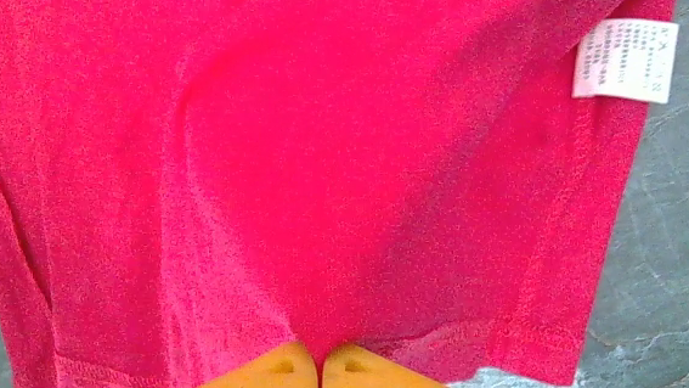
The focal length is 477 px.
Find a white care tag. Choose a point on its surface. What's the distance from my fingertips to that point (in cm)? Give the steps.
Where the fingertips would meet: at (324, 365), depth ≈ 9.3 cm
White care tag: at (625, 58), depth ≈ 17.1 cm
Forward = object depth - fingertip depth = 17.1 - 9.3 = 7.8 cm
Right of the fingertips ≈ 11.0 cm
Down from the fingertips ≈ -8.2 cm
Total distance = √(forward² + right² + down²) = √(7.8² + 11.0² + (-8.2)²) = 15.8 cm
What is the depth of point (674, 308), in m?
0.181
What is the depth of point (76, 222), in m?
0.225
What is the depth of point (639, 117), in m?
0.176
